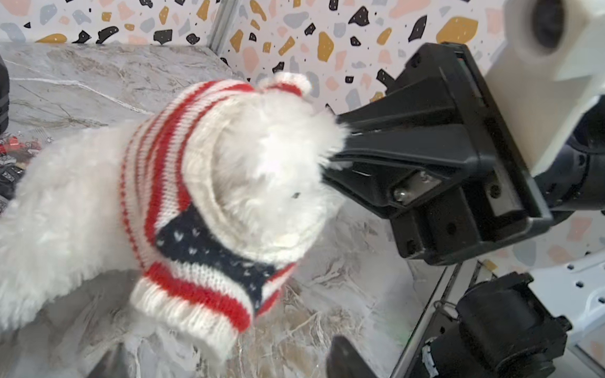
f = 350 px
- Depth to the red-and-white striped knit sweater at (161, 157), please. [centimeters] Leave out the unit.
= 14.1
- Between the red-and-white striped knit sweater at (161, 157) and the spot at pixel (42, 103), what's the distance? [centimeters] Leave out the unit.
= 44.8
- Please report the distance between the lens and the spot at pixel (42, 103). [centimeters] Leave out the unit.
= 44.1
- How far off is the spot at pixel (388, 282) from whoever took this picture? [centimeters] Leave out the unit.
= 58.8
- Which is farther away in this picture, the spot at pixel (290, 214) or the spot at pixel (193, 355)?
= spot at pixel (193, 355)
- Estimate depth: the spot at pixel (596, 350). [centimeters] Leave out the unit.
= 73.6
